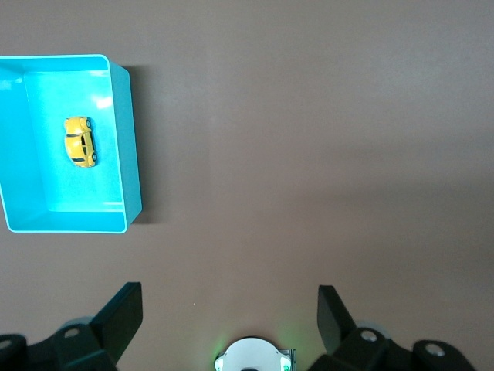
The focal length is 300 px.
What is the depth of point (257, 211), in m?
0.654
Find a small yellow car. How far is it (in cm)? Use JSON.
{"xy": [79, 144], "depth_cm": 59.8}
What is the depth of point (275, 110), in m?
0.601
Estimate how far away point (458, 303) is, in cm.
68.5
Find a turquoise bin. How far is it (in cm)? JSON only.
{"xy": [50, 195], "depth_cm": 66.8}
